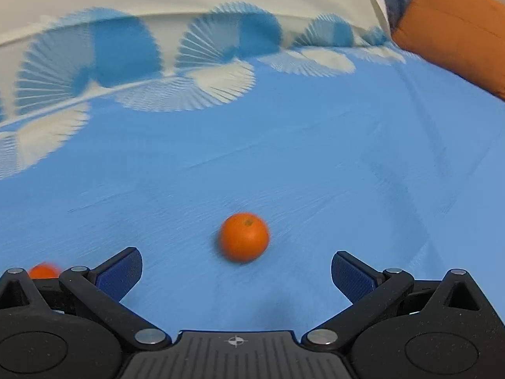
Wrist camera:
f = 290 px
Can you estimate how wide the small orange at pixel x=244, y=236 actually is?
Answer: 0.039m.
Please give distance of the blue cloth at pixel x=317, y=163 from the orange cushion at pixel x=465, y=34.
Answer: 0.901m.
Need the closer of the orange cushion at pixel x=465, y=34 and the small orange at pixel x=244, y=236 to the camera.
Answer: The small orange.
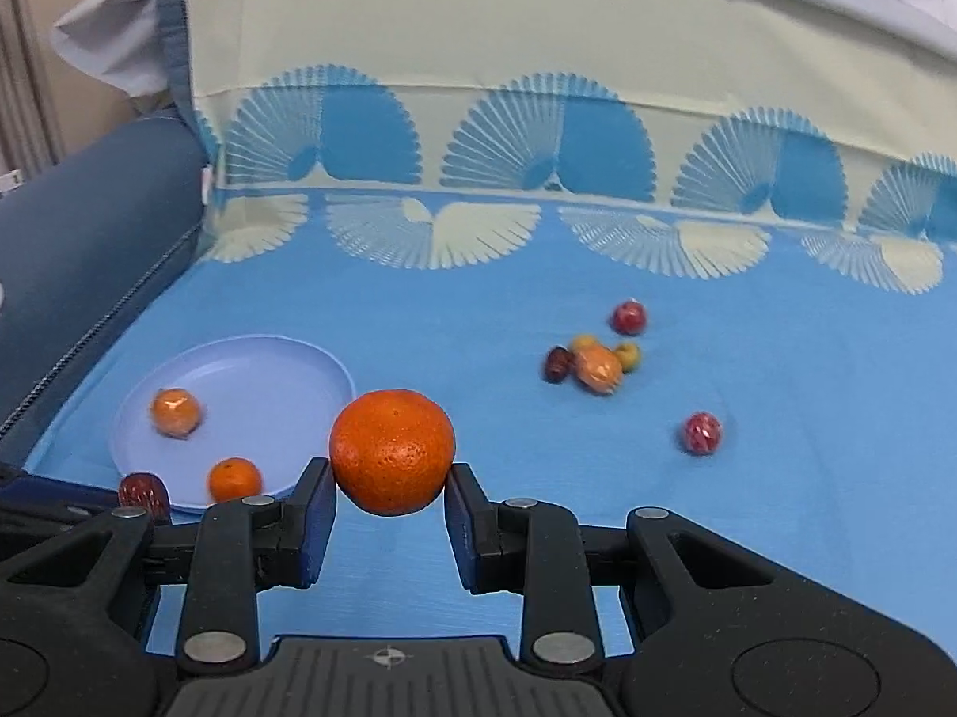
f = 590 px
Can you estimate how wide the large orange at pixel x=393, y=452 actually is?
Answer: 0.031m.
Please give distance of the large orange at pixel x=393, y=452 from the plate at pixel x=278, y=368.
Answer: 0.397m.
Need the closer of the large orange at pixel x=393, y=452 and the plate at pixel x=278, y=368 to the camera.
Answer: The large orange.
